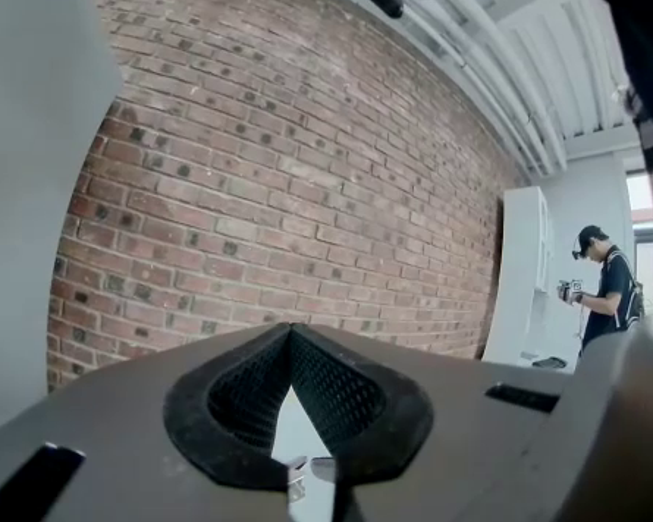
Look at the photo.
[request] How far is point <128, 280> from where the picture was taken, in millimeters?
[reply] I'd say 438 mm.
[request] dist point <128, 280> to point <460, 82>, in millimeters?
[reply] That's roughly 2099 mm.
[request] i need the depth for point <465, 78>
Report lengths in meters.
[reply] About 1.131 m.
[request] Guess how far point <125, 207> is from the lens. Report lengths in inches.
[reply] Looks like 16.1 in.
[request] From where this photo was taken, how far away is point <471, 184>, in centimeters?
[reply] Looks like 121.7 cm.
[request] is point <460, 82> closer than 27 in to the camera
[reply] no
